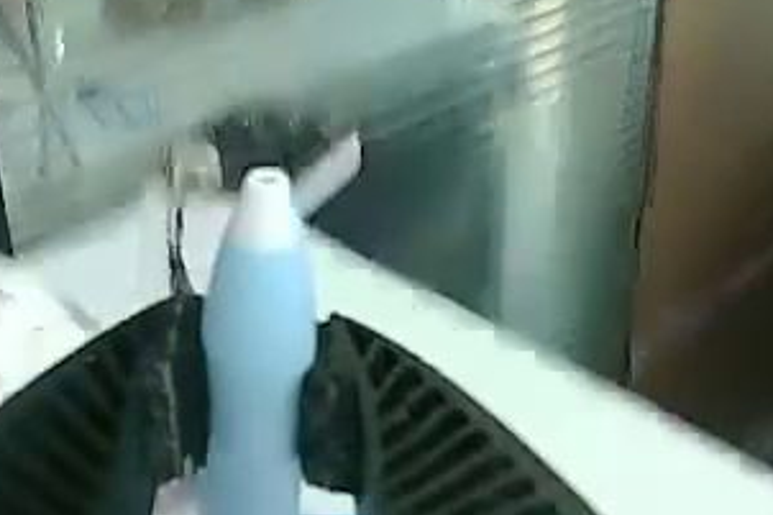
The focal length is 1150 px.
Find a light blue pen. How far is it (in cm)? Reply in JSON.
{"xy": [244, 449], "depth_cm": 13.0}
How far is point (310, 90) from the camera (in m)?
1.046
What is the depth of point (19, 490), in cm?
10.0
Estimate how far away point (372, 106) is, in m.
1.103
